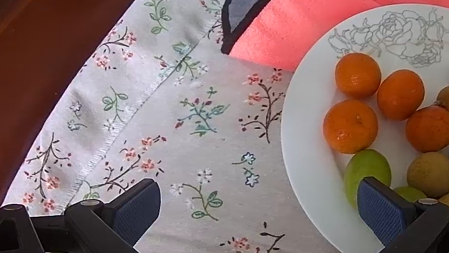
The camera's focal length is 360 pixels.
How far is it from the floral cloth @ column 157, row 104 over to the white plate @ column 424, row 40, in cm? The vector from the floral cloth @ column 157, row 104 to the white plate @ column 424, row 40 has a length of 21.8 cm.
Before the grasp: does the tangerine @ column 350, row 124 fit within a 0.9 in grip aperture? no
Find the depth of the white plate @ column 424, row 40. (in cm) The white plate @ column 424, row 40 sits 25.0 cm from the camera.
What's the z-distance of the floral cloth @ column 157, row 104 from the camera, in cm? Relative to the camera, the floral cloth @ column 157, row 104 sits at a depth of 28.2 cm.
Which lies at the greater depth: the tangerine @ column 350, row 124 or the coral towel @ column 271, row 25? Between the tangerine @ column 350, row 124 and the coral towel @ column 271, row 25, the greater distance from the camera belongs to the coral towel.
